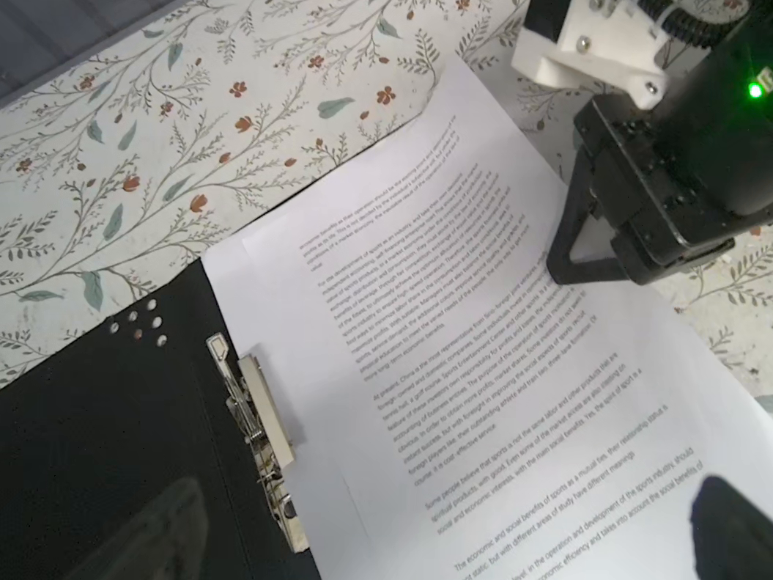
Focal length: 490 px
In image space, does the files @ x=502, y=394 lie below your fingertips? No
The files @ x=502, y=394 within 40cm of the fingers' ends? Yes
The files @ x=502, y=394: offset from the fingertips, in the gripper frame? Right: 3.6cm / down: 12.5cm / forward: 15.5cm
